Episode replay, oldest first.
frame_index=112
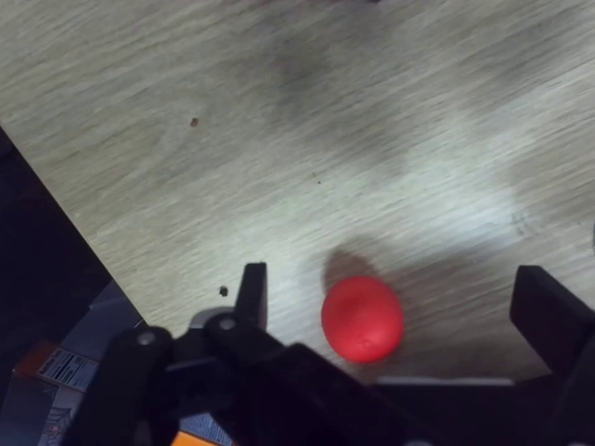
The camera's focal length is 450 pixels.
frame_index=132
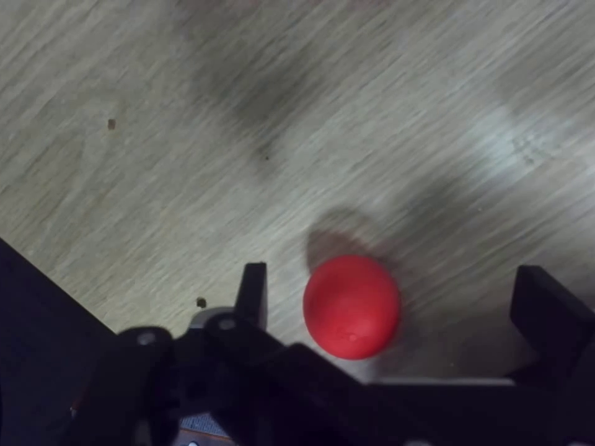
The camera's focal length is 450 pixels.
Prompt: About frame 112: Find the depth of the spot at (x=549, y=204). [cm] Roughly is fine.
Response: 22 cm

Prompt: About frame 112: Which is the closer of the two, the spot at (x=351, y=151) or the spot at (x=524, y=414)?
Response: the spot at (x=524, y=414)

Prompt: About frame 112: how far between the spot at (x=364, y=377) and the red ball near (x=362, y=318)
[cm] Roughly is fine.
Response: 7 cm

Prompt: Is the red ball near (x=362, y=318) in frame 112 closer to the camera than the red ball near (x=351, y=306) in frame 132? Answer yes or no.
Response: no

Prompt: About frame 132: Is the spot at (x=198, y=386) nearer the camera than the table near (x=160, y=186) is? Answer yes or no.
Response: yes

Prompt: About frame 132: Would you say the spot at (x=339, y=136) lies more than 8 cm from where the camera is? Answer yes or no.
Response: yes

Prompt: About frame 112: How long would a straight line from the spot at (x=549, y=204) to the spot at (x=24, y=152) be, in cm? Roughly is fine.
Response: 26 cm

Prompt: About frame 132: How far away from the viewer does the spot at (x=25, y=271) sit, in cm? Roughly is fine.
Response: 105 cm

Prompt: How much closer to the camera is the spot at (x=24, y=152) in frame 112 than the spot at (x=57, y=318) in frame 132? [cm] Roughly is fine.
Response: 90 cm

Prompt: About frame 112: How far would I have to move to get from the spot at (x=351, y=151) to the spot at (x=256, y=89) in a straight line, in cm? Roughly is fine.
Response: 5 cm

